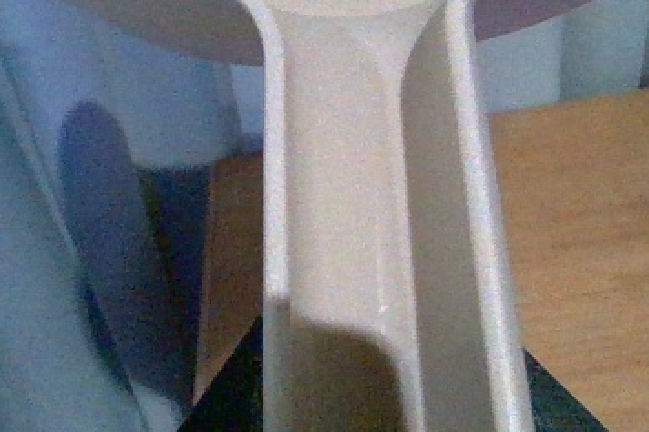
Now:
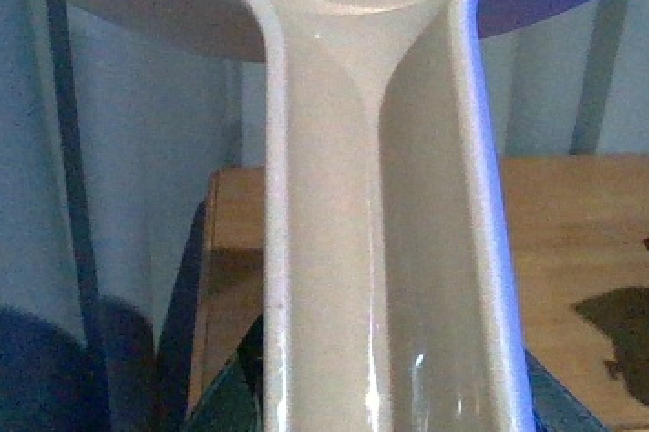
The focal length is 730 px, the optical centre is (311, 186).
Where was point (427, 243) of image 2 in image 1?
moved
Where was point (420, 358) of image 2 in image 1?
moved
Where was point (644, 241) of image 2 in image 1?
out of view
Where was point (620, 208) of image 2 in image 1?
out of view
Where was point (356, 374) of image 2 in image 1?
moved
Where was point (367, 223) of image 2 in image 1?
moved
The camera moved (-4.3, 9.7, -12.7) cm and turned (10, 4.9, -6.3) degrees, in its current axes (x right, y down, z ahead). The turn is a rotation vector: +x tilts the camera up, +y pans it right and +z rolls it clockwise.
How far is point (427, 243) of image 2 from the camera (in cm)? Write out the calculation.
Match in image 1: it moved, so can't triangulate
Estimated depth: about 9.1 cm
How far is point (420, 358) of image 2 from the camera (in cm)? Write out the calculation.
Match in image 1: it moved, so can't triangulate
Estimated depth: about 8.9 cm
